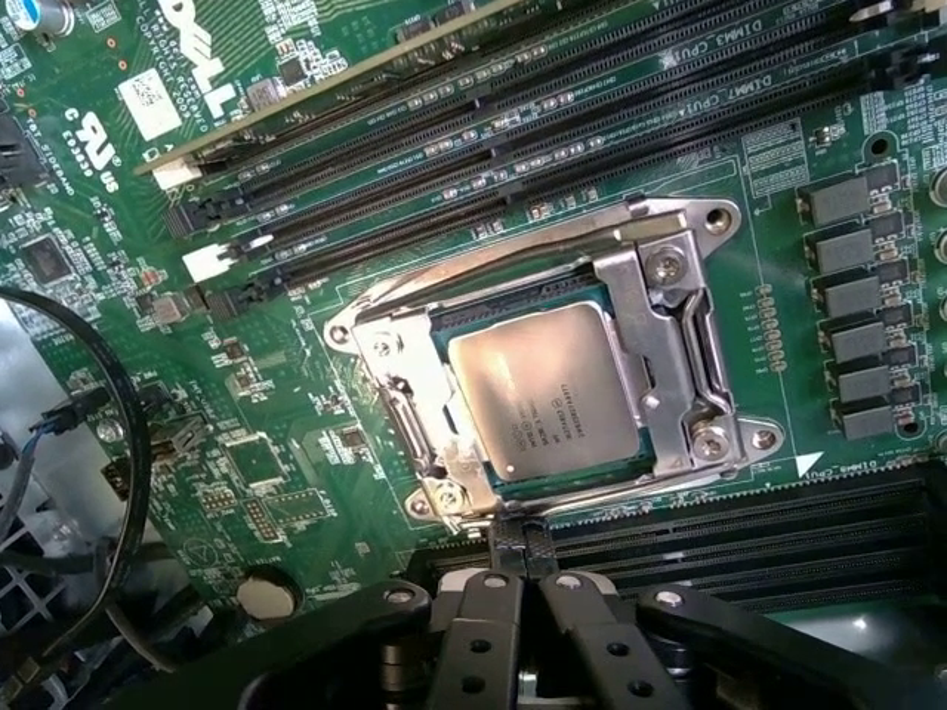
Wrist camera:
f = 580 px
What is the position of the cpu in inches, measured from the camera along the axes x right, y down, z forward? (0.7, 0.3, 5.4)
